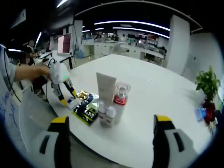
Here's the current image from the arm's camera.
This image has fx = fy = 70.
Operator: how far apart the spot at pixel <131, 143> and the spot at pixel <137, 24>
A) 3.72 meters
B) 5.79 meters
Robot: B
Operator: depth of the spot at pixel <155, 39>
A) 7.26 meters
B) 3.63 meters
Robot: B
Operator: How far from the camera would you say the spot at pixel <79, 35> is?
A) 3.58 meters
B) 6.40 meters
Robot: A
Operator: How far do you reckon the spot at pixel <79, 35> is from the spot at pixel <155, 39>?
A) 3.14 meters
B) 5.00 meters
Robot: B
